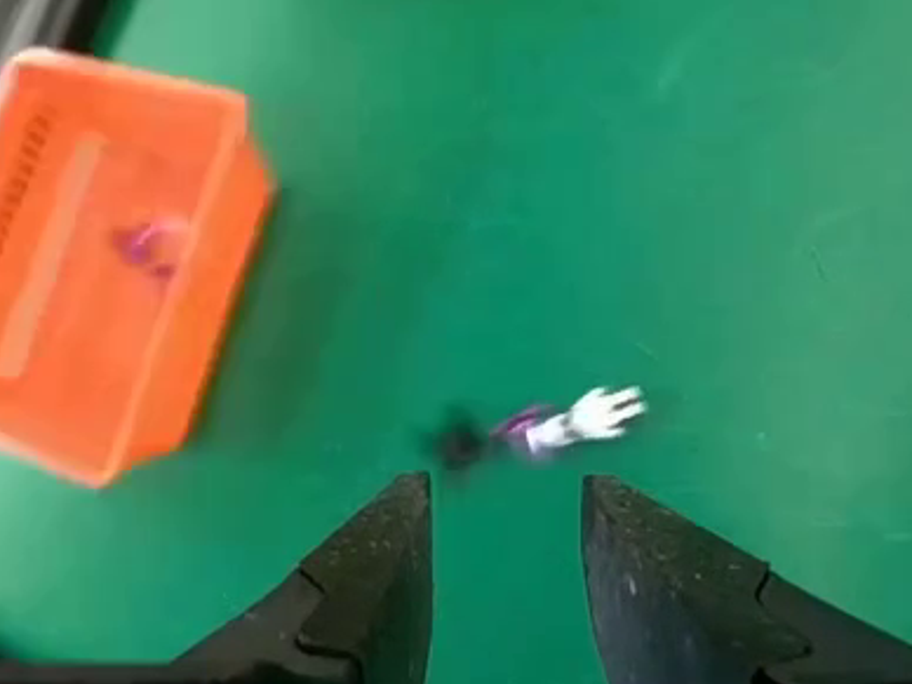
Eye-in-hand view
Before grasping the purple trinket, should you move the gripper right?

no

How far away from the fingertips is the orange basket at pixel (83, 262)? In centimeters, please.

30.4

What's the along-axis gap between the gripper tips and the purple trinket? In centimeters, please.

24.5

